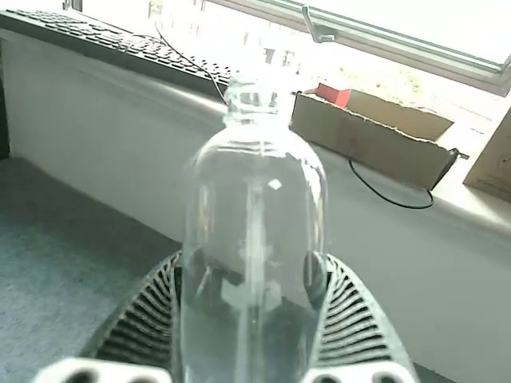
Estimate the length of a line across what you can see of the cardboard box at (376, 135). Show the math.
Actual size ≈ 19.0 cm
Opposite edges: (293, 110), (455, 159)
Size in pixels = sqrt((455 - 293)^2 + (159 - 110)^2) = 169 px
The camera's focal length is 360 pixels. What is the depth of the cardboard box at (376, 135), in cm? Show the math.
Depth = focal length * actual size / size in pixels = 360 * 19.0 / 169 = 40.5 cm
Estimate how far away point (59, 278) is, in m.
0.53
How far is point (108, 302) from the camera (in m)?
0.51
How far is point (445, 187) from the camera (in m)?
0.43
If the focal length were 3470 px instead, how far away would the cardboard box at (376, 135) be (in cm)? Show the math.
Depth = focal length * actual size / size in pixels = 3470 * 19.0 / 169 = 390.1 cm
